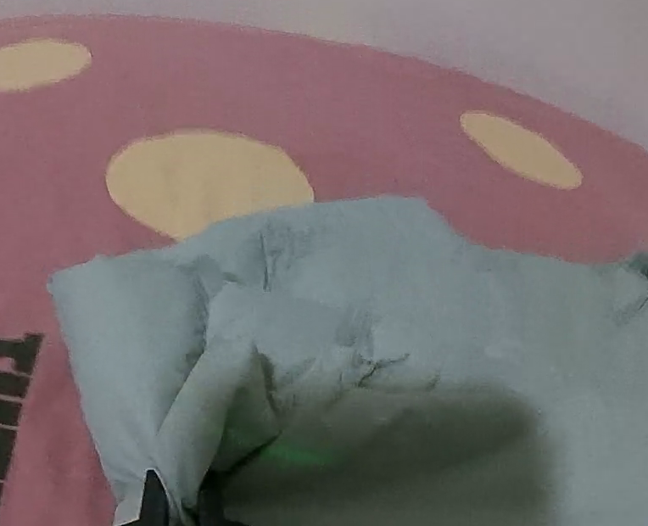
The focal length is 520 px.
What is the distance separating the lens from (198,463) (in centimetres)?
11.2

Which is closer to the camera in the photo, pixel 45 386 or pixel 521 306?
pixel 45 386

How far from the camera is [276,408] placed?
0.147m

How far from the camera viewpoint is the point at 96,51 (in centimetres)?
40.8

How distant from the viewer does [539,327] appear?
0.724 ft

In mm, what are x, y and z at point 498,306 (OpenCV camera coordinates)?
(76, 16, 220)

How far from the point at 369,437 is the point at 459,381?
4.7cm

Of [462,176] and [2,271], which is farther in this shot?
[462,176]

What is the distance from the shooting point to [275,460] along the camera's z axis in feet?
0.458

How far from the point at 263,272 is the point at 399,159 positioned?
187 millimetres

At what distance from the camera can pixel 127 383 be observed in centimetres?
14.0

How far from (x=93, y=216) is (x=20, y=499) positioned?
14.9 centimetres

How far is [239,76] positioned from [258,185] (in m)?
0.155

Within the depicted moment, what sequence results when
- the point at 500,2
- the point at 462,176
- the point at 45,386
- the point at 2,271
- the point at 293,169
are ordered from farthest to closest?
the point at 500,2
the point at 462,176
the point at 293,169
the point at 2,271
the point at 45,386

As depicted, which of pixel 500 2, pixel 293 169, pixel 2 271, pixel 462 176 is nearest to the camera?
pixel 2 271

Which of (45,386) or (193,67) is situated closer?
(45,386)

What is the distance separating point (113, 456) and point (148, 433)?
0.015m

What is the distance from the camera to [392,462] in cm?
15.3

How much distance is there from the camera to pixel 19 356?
17.7 centimetres

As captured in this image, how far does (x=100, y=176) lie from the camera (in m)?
0.271

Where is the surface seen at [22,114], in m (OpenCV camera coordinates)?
(-0.196, -0.111, 0.309)

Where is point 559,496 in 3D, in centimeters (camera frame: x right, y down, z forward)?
(9.0, 7.6, 16.5)

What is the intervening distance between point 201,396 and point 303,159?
219 millimetres
